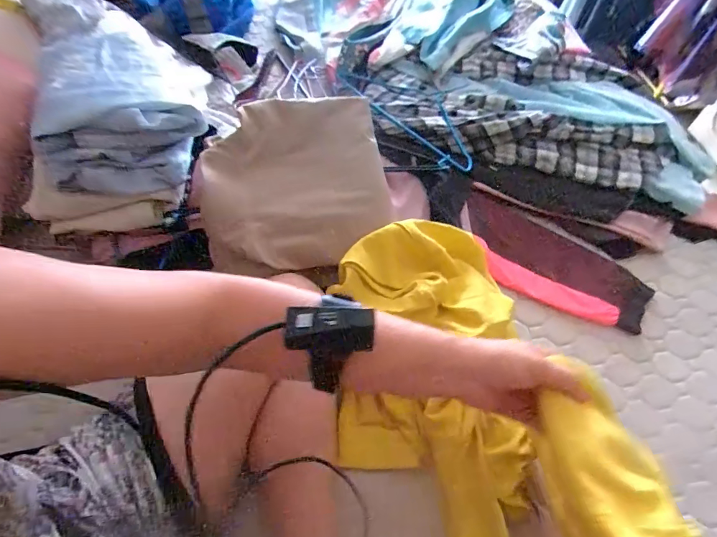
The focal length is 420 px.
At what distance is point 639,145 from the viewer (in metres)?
0.824

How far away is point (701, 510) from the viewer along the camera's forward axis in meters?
0.501

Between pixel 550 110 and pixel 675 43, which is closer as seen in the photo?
pixel 550 110

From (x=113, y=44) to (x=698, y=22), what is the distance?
1987 millimetres

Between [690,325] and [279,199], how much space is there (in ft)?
2.160

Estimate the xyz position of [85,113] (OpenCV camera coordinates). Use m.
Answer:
(-0.342, -0.194, 0.528)

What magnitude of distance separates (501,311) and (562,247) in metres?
0.259

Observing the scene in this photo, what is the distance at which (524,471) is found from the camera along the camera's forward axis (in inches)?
19.43

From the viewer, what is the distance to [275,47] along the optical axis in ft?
3.407

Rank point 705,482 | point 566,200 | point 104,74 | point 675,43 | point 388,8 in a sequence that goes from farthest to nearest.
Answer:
point 675,43
point 388,8
point 566,200
point 104,74
point 705,482

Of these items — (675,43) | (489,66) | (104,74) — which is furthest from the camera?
(675,43)

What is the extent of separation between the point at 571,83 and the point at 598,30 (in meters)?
1.594

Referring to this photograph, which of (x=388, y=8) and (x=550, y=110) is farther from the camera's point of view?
(x=388, y=8)

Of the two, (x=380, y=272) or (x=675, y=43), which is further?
(x=675, y=43)

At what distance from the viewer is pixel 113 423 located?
0.467 m

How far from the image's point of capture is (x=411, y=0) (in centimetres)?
108.0

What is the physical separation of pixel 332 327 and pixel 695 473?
0.531 meters

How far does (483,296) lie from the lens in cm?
58.7

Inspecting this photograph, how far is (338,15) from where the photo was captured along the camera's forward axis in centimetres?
112.7

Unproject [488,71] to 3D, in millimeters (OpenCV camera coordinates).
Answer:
(296, -448, 956)

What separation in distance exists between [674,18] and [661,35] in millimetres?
83

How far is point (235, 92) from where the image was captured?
943 mm

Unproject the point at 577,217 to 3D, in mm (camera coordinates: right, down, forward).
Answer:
(399, -92, 768)
